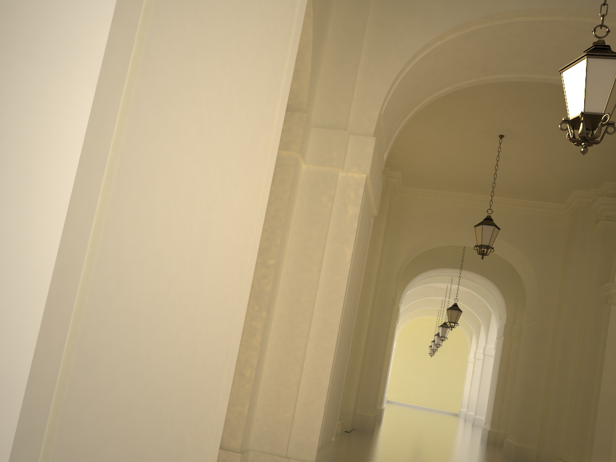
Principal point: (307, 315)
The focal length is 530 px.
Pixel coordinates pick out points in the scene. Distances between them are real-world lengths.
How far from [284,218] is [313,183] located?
609mm

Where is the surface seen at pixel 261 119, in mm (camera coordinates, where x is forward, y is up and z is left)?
(2372, 881, 207)

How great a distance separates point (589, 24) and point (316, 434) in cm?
535

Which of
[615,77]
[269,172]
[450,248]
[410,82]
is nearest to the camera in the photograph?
[269,172]

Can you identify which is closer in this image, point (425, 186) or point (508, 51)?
point (508, 51)

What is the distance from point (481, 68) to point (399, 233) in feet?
24.9

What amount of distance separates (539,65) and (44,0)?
22.4 ft

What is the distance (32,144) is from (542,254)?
13957 mm

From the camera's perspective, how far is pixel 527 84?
868 cm

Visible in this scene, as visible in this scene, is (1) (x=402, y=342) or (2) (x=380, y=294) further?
(1) (x=402, y=342)

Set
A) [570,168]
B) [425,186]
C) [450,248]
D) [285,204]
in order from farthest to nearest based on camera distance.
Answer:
[450,248] → [425,186] → [570,168] → [285,204]

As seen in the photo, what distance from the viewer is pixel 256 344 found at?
5.36m

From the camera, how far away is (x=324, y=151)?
577 centimetres

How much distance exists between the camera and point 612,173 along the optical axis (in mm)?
11224

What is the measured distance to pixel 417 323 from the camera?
40133 mm

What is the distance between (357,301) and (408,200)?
8.37 m

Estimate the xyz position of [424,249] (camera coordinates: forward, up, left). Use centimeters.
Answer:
(1536, 190, -339)

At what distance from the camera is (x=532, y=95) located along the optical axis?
8954mm

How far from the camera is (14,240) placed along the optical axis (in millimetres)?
1243

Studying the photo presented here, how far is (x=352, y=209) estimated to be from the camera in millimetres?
5768

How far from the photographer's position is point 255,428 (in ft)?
18.2

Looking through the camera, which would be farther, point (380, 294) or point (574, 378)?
point (380, 294)

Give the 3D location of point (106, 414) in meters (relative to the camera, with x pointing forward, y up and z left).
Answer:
(1.53, -0.29, 0.58)
